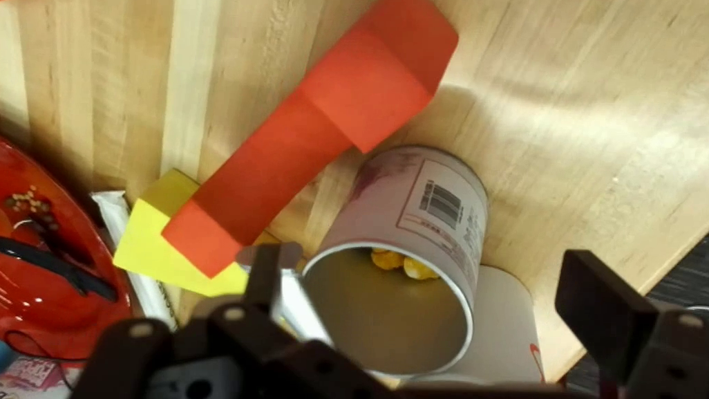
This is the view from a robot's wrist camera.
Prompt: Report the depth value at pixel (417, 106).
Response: 0.173 m

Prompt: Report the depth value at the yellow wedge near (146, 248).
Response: 0.313 m

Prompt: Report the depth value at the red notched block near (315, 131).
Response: 0.233 m

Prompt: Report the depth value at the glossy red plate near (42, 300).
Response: 0.448 m

